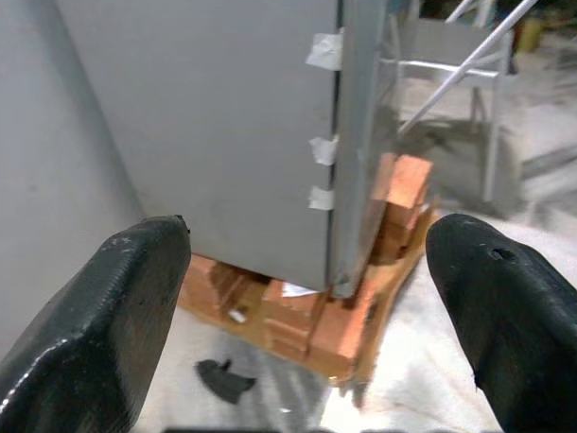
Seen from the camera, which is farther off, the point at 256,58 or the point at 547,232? point at 547,232
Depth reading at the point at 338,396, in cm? 80.1
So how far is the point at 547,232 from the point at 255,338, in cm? 88.2
